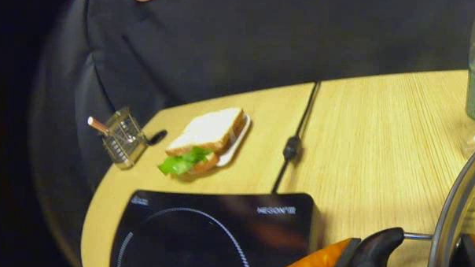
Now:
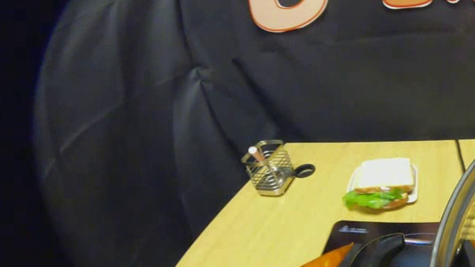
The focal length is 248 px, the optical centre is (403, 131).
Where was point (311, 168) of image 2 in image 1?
[164, 134]
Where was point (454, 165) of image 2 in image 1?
[297, 114]
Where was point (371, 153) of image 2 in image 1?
[222, 114]
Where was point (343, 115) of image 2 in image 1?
[204, 74]
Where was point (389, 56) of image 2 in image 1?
out of view
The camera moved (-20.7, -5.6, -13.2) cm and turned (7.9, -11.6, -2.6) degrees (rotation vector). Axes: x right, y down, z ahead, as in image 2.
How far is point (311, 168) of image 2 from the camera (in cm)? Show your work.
Same point in image 1: (164, 134)
Lens distortion: too large to triangulate
Depth by eye ≈ 57.4 cm
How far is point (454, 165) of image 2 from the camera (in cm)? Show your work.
Same point in image 1: (297, 114)
Lens distortion: too large to triangulate
Depth by eye ≈ 55.6 cm
